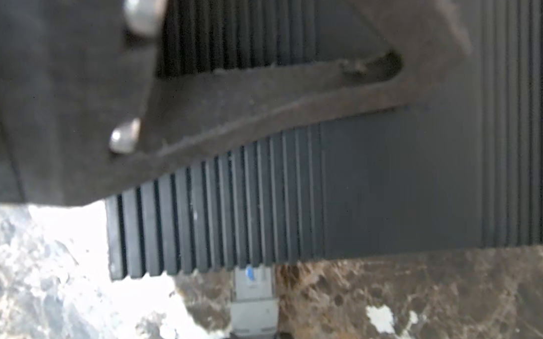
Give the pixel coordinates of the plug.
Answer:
(252, 306)

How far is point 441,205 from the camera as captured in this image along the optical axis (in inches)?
3.19

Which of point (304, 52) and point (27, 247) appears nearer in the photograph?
point (304, 52)

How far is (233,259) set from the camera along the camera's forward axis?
3.06 inches

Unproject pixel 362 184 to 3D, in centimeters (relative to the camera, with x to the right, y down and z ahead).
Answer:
(2.1, 0.3, 7.9)

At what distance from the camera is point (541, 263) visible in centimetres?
11.6

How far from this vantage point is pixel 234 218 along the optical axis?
0.078 m

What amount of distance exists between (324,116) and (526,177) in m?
0.052

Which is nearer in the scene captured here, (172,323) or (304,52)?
(304,52)

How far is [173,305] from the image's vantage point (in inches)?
4.12

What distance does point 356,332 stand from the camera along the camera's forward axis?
0.111 meters

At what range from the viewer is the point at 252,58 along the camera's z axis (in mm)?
76

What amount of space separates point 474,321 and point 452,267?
19 mm

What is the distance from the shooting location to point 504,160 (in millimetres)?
82

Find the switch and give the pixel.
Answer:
(451, 156)

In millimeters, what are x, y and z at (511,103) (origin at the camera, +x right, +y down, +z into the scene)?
(56, -15, 81)

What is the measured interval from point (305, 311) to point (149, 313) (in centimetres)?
4.9

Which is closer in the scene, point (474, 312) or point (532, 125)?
point (532, 125)

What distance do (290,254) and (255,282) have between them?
0.90 inches
